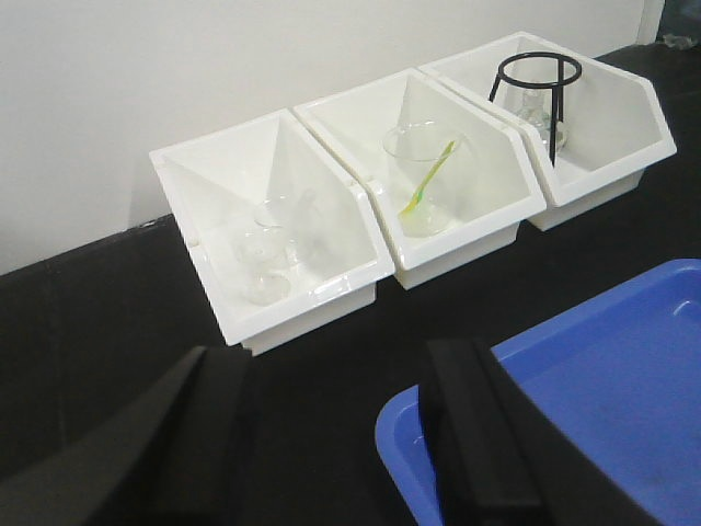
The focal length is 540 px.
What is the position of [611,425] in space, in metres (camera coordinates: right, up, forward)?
(0.198, -0.133, 0.394)

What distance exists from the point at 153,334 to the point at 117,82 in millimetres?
261

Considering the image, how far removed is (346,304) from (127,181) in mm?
308

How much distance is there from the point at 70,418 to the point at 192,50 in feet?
1.231

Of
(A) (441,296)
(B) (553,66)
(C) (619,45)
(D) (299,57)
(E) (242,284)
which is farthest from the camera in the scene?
(C) (619,45)

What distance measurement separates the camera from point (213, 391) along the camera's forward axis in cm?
10.3

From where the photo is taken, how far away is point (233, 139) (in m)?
0.579

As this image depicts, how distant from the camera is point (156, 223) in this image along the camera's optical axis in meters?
0.656

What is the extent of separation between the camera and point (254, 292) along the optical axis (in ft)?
1.749

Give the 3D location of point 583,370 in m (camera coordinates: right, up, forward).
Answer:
(0.192, -0.101, 0.428)

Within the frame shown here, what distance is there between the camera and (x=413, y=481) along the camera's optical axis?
35.1 cm

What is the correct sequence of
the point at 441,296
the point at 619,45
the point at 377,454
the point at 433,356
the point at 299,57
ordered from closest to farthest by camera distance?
1. the point at 433,356
2. the point at 377,454
3. the point at 441,296
4. the point at 299,57
5. the point at 619,45

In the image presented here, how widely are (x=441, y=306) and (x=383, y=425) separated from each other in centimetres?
14.7

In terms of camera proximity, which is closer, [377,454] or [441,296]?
[377,454]

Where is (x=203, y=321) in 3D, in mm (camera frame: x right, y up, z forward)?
(-131, -77, 523)

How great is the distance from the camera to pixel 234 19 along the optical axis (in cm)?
57.2

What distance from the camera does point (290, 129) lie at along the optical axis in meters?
0.568

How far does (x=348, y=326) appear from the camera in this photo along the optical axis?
1.619 feet

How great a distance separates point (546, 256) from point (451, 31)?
13.29 inches

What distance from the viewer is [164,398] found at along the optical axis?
0.094m

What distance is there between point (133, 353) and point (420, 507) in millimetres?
300

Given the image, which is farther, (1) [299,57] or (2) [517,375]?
(1) [299,57]

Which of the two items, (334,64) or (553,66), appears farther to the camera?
(334,64)
